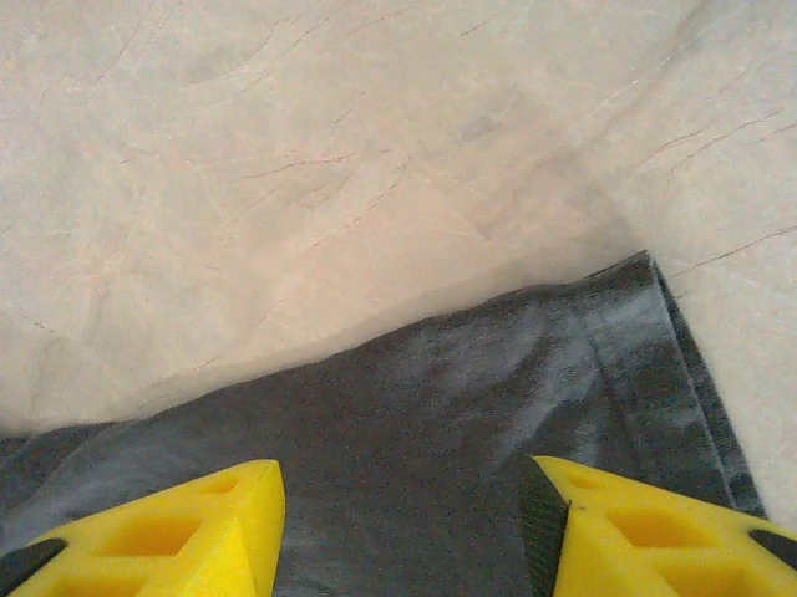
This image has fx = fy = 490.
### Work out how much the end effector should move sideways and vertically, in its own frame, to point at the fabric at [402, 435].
0.2 centimetres right, then 6.4 centimetres down

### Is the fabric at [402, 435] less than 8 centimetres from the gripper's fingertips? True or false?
false

